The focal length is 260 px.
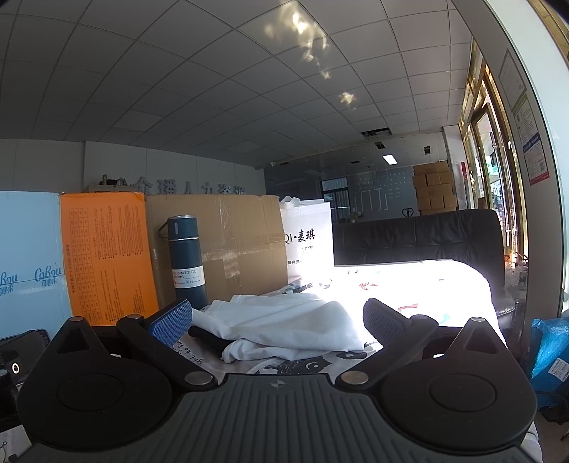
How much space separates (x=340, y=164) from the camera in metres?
5.63

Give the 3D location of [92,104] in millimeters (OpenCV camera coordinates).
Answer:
(-2150, -1555, 2270)

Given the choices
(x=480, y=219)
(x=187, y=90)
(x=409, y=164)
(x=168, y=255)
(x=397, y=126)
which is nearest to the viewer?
(x=168, y=255)

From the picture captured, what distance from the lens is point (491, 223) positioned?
1.24 meters

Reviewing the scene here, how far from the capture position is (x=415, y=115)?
3.69m

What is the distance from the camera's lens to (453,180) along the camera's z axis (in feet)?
10.96

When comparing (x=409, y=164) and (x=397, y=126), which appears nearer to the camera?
(x=397, y=126)

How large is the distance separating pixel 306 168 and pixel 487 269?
5.09 m

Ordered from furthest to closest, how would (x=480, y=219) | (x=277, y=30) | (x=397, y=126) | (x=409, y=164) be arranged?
(x=409, y=164) > (x=397, y=126) > (x=277, y=30) > (x=480, y=219)

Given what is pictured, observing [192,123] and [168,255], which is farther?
[192,123]

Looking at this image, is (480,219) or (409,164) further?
(409,164)

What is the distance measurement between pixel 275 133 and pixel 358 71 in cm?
213.2

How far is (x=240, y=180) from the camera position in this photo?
589.6 cm

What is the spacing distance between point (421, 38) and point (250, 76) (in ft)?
6.18

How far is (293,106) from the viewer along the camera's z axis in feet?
11.21

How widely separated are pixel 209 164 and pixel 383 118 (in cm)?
347.4

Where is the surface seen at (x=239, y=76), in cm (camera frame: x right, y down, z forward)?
(-39.9, -175.3, 250.3)

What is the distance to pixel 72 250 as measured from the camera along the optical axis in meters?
0.38

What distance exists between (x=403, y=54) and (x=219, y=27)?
1.87 m

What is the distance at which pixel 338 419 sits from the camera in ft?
0.14

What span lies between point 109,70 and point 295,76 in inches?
79.63

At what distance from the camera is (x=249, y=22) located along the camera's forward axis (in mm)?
1654

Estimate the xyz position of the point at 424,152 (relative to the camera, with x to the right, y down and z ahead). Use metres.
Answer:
(3.131, -1.783, 4.769)
